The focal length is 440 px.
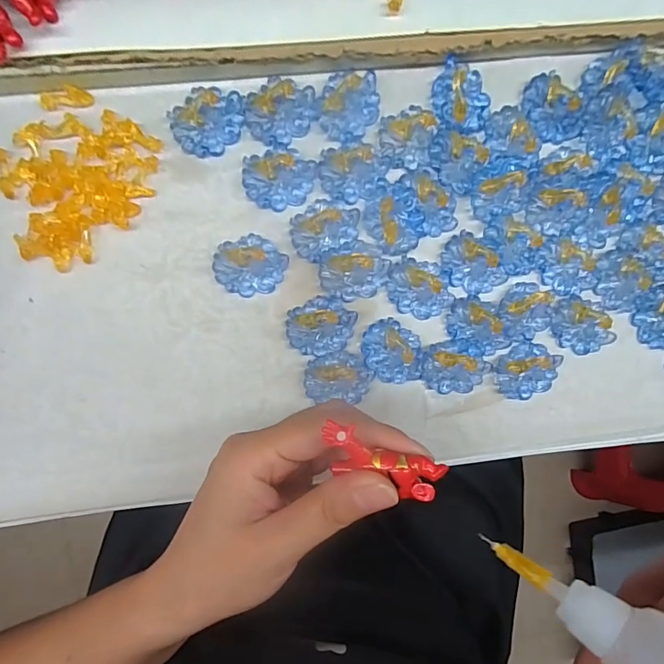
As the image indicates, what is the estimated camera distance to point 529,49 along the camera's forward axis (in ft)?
0.846

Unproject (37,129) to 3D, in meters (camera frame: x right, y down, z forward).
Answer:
(-0.144, -0.096, 0.248)

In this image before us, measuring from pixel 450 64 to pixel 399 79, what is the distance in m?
0.027

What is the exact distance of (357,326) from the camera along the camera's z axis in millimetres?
251

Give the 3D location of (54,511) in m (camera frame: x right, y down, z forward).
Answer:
(-0.148, 0.097, 0.232)

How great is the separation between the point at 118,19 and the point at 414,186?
0.158 meters

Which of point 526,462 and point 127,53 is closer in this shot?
point 127,53

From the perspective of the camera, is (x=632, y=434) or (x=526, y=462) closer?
(x=632, y=434)

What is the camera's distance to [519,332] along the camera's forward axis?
0.248 meters

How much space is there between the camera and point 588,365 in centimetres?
25.3

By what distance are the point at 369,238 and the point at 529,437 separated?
146 millimetres

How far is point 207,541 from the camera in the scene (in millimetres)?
159

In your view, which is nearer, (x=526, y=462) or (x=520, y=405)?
(x=520, y=405)

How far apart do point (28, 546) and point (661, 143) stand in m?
1.405

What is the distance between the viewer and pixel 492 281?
0.254 metres

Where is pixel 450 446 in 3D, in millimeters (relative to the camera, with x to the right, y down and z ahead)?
(70, 68, 249)

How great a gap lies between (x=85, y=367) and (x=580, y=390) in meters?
0.278

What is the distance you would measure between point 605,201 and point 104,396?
0.292 m

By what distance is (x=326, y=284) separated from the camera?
0.247 meters

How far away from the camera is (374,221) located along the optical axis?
0.253 metres

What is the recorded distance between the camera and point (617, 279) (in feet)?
0.832
